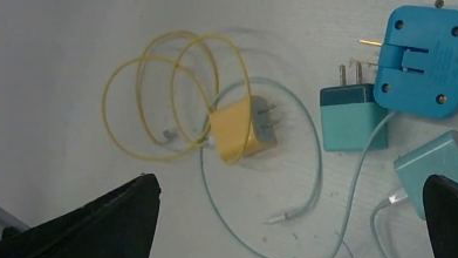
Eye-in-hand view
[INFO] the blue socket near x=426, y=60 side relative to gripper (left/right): right
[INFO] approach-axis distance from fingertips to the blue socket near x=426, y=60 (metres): 0.12
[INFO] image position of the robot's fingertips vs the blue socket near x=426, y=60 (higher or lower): lower
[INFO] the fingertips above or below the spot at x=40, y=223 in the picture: above
